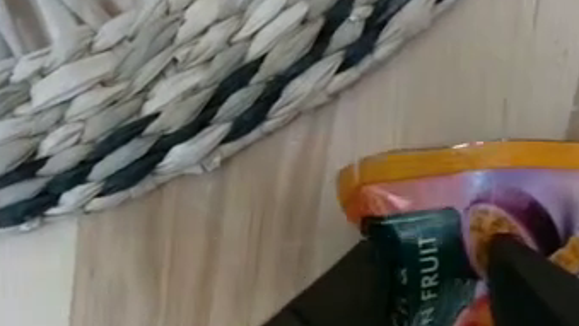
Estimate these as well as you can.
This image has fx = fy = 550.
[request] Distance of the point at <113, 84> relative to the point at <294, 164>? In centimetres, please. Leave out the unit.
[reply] 3.4
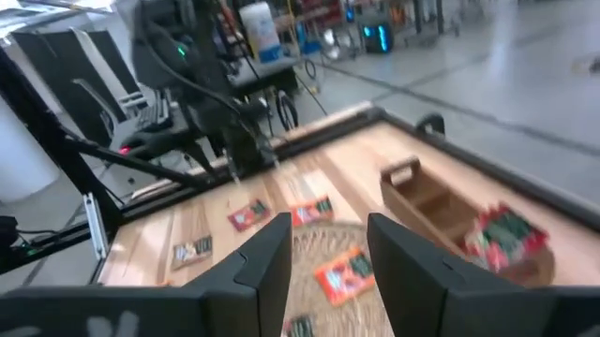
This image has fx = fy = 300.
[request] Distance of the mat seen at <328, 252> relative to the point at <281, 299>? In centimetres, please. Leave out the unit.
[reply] 39.6
